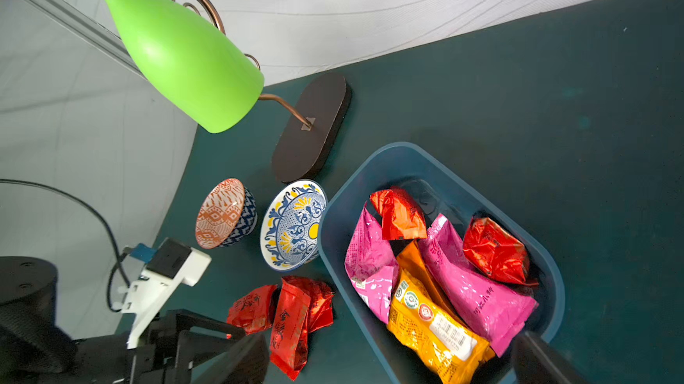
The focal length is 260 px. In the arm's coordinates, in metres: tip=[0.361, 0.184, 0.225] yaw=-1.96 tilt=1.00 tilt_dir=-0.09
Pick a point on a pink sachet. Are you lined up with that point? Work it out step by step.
Pink sachet: pixel (371, 263)
Where the gripper would land, going straight down: (455, 353)
Gap right in the image ≈ -0.083 m
Gap up in the image ≈ 0.083 m
Image right, in the arm's axes = (cos(yaw), sin(yaw)) = (cos(-1.96), sin(-1.96)) = (-0.379, -0.925)
Image up, in the arm's axes = (-sin(yaw), cos(yaw)) = (0.925, -0.379)
Move = gap right * image right + gap up * image up = -0.083 * (-0.379, -0.925) + 0.083 * (0.925, -0.379) = (0.108, 0.045) m
New position = tip + move = (0.361, 0.184) + (0.108, 0.045) = (0.469, 0.229) m
Length of the move = sqrt(0.108^2 + 0.045^2) = 0.117 m
Lined up (within 0.02 m)? 0.117 >= 0.02, so no
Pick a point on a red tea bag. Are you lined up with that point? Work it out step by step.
Red tea bag: pixel (290, 323)
Where the gripper would land, going straight down: (455, 353)
Gap right in the image ≈ -0.212 m
Gap up in the image ≈ 0.030 m
Image right, in the arm's axes = (cos(yaw), sin(yaw)) = (cos(-1.96), sin(-1.96)) = (-0.379, -0.925)
Image up, in the arm's axes = (-sin(yaw), cos(yaw)) = (0.925, -0.379)
Move = gap right * image right + gap up * image up = -0.212 * (-0.379, -0.925) + 0.030 * (0.925, -0.379) = (0.108, 0.185) m
New position = tip + move = (0.361, 0.184) + (0.108, 0.185) = (0.469, 0.369) m
Length of the move = sqrt(0.108^2 + 0.185^2) = 0.214 m
Lined up (within 0.02 m)? 0.214 >= 0.02, so no
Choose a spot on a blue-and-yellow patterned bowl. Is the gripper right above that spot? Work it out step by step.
Blue-and-yellow patterned bowl: pixel (290, 225)
Where the gripper would land, going straight down: (455, 353)
Gap right in the image ≈ -0.239 m
Gap up in the image ≈ 0.162 m
Image right, in the arm's axes = (cos(yaw), sin(yaw)) = (cos(-1.96), sin(-1.96)) = (-0.379, -0.925)
Image up, in the arm's axes = (-sin(yaw), cos(yaw)) = (0.925, -0.379)
Move = gap right * image right + gap up * image up = -0.239 * (-0.379, -0.925) + 0.162 * (0.925, -0.379) = (0.240, 0.160) m
New position = tip + move = (0.361, 0.184) + (0.240, 0.160) = (0.601, 0.344) m
Length of the move = sqrt(0.240^2 + 0.160^2) = 0.288 m
Lined up (within 0.02 m)? 0.288 >= 0.02, so no
